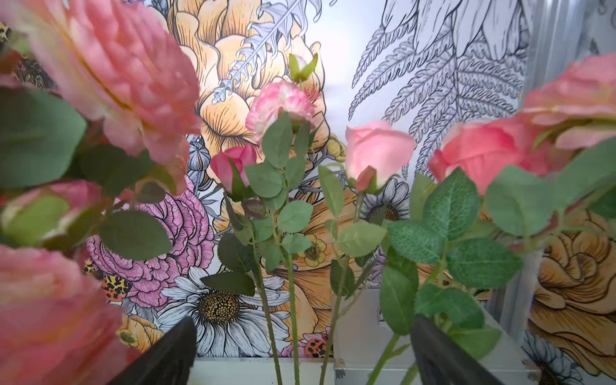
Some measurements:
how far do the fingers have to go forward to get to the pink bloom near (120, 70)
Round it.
Around 3 centimeters

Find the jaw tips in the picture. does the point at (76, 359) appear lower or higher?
Lower

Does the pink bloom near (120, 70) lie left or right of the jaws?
Left

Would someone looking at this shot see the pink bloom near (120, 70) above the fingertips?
Yes

